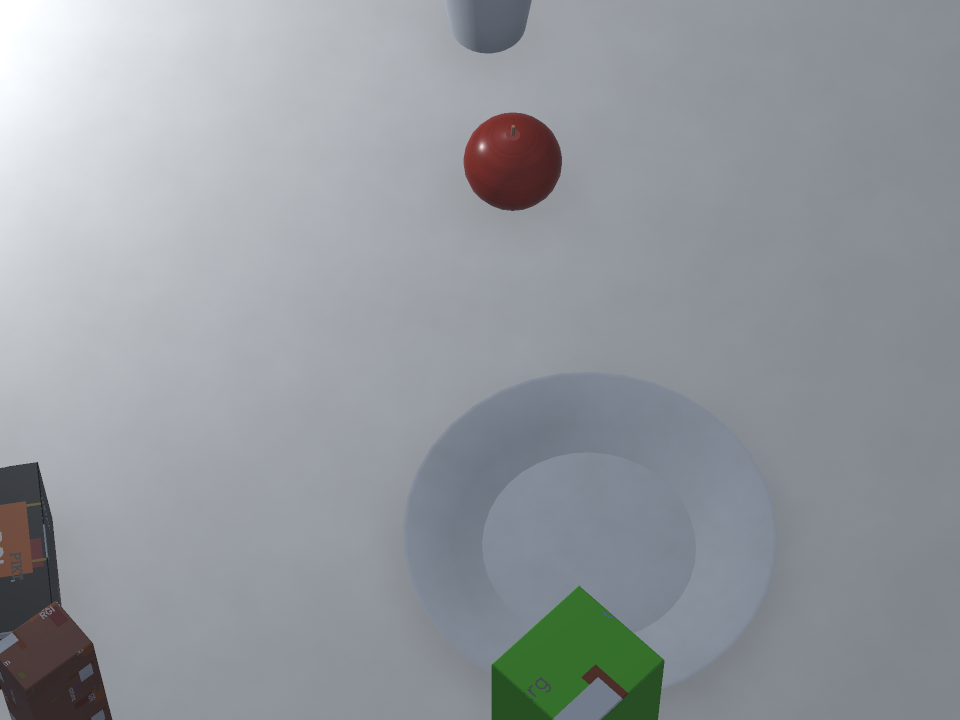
### Find the distance between the spot at pixel (231, 439) and the spot at pixel (266, 684). Measure in m. Number only.
0.2

### Camera distance of the spot at pixel (231, 439)? Measure in m. Number only.
2.1

### distance camera the spot at pixel (584, 550)
Measure in m. Number only.
2.0

### Find the real distance, not the image one, between the spot at pixel (511, 429) and the spot at pixel (920, 471). Measure in m. Number only.
0.3

### Depth of the spot at pixel (266, 684) from the viewer? Measure in m. Number only.
2.0

